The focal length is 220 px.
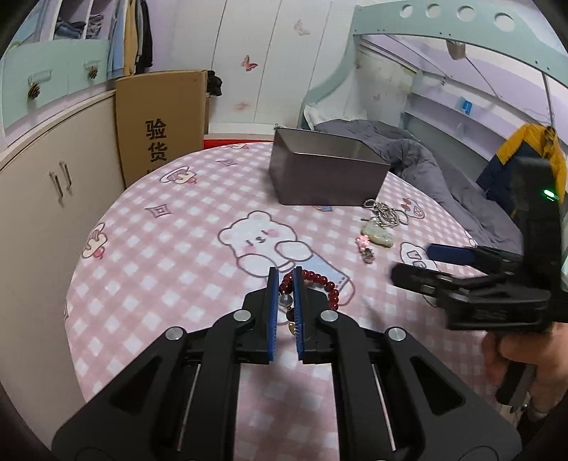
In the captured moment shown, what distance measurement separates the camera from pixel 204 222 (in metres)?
0.213

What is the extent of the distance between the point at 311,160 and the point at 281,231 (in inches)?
3.23

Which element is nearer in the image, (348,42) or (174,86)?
(174,86)

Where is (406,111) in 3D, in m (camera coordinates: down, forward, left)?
(-1.137, 1.862, -1.278)

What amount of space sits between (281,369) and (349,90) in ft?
6.714

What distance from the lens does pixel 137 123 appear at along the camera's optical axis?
0.779 m

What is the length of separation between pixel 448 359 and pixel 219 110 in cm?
180.2

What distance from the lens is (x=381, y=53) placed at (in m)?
1.416

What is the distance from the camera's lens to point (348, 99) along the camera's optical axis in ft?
5.583

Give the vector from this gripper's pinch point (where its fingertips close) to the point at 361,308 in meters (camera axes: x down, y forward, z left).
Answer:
(0.041, 0.036, -0.064)

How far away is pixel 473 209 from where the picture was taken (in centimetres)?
85.9

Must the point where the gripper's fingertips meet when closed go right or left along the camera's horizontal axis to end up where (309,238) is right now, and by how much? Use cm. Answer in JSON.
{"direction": "right", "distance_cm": 2.5}

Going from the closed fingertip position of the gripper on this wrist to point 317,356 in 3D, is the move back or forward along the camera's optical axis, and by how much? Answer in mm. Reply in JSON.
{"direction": "back", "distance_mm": 67}

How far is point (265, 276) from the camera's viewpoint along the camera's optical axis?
178 mm

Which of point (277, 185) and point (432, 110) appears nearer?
point (277, 185)

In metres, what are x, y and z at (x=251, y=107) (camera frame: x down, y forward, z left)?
(-0.882, 1.559, 0.272)

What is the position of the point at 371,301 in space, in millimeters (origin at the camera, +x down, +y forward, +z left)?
(73, 174, -76)

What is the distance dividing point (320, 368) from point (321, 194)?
7.70 inches

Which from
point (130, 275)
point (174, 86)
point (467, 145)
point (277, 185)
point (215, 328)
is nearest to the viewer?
point (215, 328)

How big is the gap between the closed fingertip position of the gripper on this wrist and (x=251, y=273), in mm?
55

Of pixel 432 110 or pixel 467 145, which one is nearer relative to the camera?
pixel 467 145

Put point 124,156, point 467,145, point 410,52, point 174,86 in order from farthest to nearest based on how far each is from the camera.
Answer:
point 410,52 > point 467,145 > point 124,156 > point 174,86

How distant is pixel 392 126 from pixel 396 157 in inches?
24.79

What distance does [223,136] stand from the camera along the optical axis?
1.329m

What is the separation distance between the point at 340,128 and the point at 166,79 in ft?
3.899

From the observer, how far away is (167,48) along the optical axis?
3.273 ft

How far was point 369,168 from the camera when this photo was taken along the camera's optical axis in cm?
25.4
